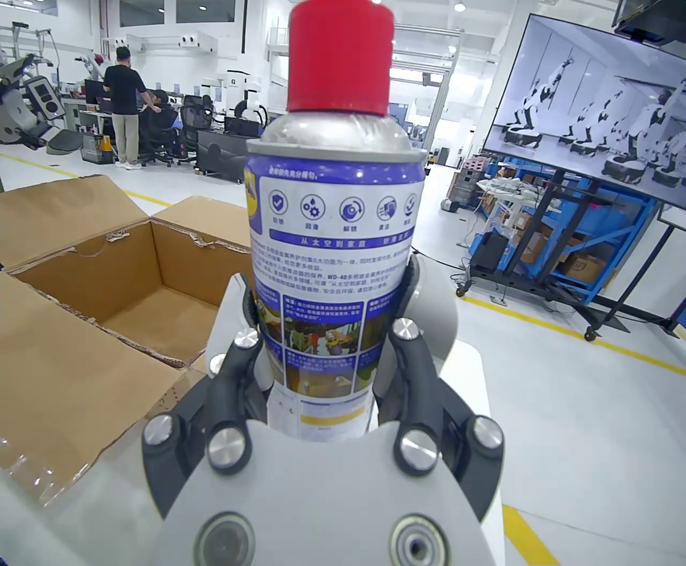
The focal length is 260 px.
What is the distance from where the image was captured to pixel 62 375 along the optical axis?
20.0cm

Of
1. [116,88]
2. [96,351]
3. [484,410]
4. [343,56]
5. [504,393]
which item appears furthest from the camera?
[116,88]

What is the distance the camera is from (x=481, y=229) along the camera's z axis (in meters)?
3.709

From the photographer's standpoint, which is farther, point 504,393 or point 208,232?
point 504,393

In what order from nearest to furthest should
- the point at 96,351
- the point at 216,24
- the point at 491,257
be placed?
1. the point at 96,351
2. the point at 491,257
3. the point at 216,24

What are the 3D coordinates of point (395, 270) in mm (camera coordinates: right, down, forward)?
(22, -2, 88)

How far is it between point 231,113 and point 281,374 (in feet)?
16.560

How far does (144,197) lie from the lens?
2.722m

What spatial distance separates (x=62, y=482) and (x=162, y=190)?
3.591 m

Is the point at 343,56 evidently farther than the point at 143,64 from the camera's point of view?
No

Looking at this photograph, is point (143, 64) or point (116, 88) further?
point (143, 64)

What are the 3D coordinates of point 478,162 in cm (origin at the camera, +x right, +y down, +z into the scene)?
(265.8, -206.6, 446.9)

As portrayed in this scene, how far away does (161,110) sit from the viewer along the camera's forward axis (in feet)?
11.353

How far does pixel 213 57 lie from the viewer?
16.968 feet

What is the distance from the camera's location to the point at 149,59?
520.7 centimetres

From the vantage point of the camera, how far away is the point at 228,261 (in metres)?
0.457

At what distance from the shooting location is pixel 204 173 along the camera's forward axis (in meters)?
3.970

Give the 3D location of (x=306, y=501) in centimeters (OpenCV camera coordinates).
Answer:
(-0.5, 4.5, 4.9)

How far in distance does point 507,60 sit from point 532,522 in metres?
6.204

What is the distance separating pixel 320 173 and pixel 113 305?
1.834 feet

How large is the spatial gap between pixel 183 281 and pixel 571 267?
3.027 m

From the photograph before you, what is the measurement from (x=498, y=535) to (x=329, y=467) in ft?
1.334

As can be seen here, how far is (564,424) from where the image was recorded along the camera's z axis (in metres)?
1.115
